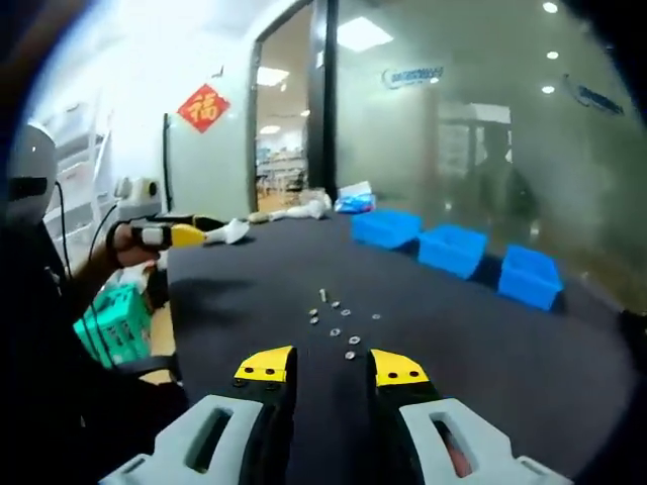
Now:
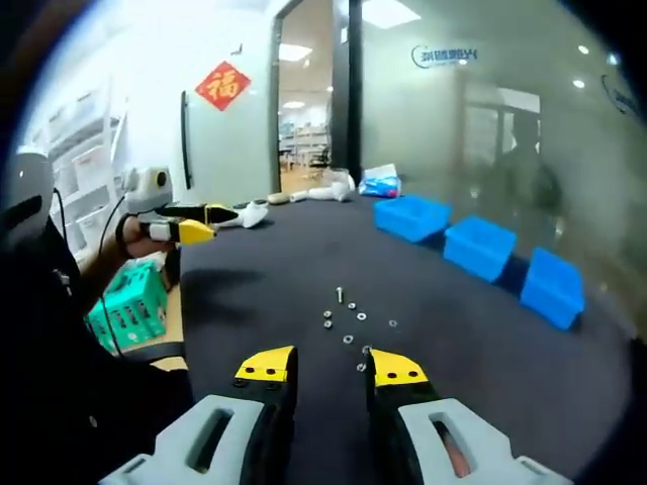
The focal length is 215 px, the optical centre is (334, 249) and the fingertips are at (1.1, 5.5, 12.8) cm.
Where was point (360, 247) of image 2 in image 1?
[339, 256]
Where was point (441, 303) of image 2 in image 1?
[420, 298]
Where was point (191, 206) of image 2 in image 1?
[180, 216]
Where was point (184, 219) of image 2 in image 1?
[176, 224]
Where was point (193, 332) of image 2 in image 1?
[185, 338]
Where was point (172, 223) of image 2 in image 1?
[164, 227]
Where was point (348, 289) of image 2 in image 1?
[332, 290]
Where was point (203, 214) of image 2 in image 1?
[192, 223]
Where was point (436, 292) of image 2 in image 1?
[414, 290]
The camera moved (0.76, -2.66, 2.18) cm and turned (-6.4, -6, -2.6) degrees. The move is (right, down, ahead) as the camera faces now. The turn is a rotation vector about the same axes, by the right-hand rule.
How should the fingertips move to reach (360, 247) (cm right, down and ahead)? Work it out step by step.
Match in image 1: (339, 256)
Lens distortion: small
Without the rotation = (339, 256) rotated by (6.4, 6, 2.6) degrees = (362, 233)
Parallax in y = 233 - 247 = -14 px
Pixels from centre = 233 - 249 = -16 px
Depth = (focal length * move down - pixels from centre * move ahead) / parallax = (215 * (-2.66) - (-16) * 2.18) / (-14) = (-571.9 - (-34.88)) / (-14) = -537.02 / (-14) = 38.4 cm
Right of the camera = (x - centre x) * depth / focal length = (360 - 334) * 38.4 / 215 = 4.6 cm
Down from the camera = (y - centre y) * depth / focal length = (247 - 249) * 38.4 / 215 = -0.4 cm
From the fingertips = (right, down, depth) - fingertips = (4.6, -0.4, 38.4) - (1.1, 5.5, 12.8) = (3.5, -5.9, 25.6) cm
Would the fingertips close on that exact spot? no
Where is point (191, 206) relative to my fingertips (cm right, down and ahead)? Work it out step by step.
Match in image 1: (180, 216)
Lens distortion: too large to triangulate
Depth ≈ 24.6 cm
Right of the camera ≈ -19.8 cm
Down from the camera ≈ -5.9 cm
From the fingertips = (right, down, depth) - fingertips = (-19.8, -5.9, 24.6) - (1.1, 5.5, 12.8) = (-20.9, -11.4, 11.8) cm
Would the fingertips close on that exact spot? no
